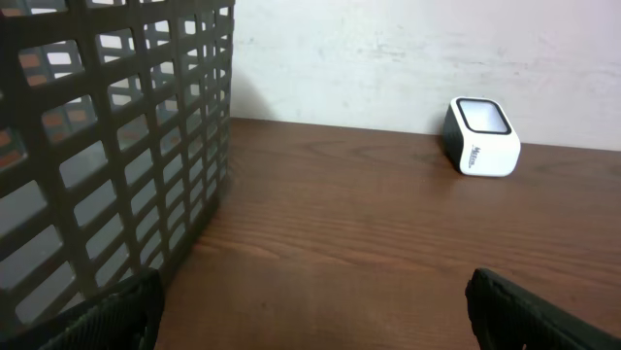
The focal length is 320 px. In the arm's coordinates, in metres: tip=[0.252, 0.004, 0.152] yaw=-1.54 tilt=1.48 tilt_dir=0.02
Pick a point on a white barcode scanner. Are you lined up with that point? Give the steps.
White barcode scanner: pixel (481, 141)
Where the gripper would land if lowered vertically: below the picture
Gap right in the picture ≈ 0.255 m
Gap up in the picture ≈ 0.355 m
Picture right, in the arm's axes = (cos(yaw), sin(yaw)) = (cos(-1.54), sin(-1.54)) = (0.031, -1.000)
Picture up, in the arm's axes = (-sin(yaw), cos(yaw)) = (1.000, 0.031)
Move = gap right × picture right + gap up × picture up = 0.255 × (0.031, -1.000) + 0.355 × (1.000, 0.031) = (0.363, -0.244) m
Goal = tip + move = (0.252, 0.004) + (0.363, -0.244) = (0.615, -0.240) m
Length of the move = √(0.363² + (-0.244)²) = 0.437 m
Lined up (within 0.02 m)? 0.437 ≥ 0.02, so no
